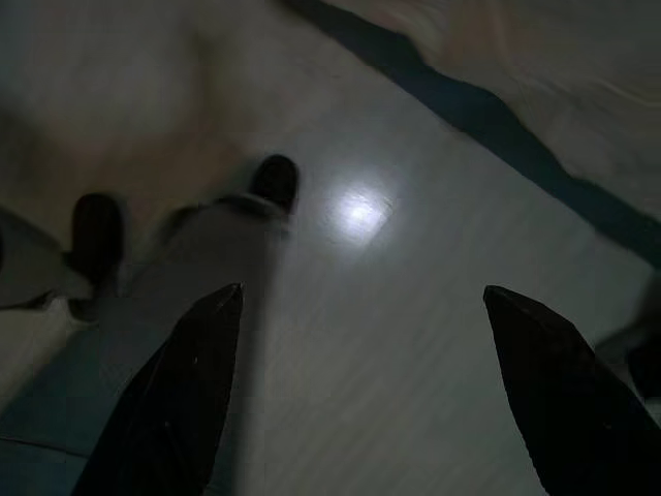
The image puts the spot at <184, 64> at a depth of 0.577 m.
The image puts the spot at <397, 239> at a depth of 0.635 m.
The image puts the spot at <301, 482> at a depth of 0.700 m.
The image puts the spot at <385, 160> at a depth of 0.613 m.
